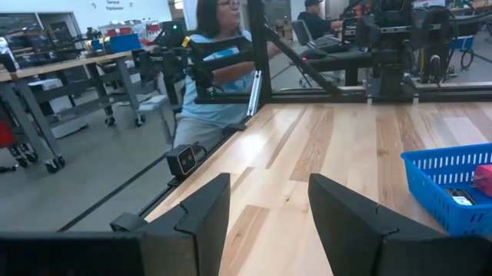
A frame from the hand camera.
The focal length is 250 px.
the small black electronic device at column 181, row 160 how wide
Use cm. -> 5.3cm.
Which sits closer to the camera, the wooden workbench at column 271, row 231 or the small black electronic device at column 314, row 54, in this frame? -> The wooden workbench.
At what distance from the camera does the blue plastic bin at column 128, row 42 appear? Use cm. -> 312.9cm.
